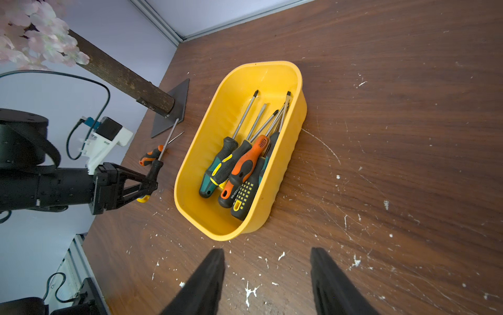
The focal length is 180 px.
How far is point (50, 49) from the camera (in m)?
0.305
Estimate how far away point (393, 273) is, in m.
0.177
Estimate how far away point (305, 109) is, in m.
0.273
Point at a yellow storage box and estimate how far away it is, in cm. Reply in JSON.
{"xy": [275, 78], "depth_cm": 29.3}
